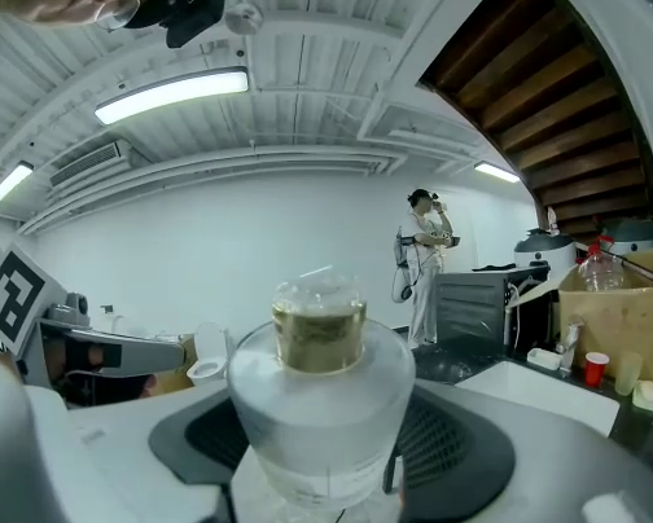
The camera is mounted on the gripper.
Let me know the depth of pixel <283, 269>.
about 228.7 cm
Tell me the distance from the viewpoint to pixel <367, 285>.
about 247.9 cm
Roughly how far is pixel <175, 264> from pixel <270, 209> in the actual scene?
about 135.1 cm
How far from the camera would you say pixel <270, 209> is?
about 232.7 cm
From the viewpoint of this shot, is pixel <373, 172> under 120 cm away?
nope
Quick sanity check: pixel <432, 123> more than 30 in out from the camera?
yep
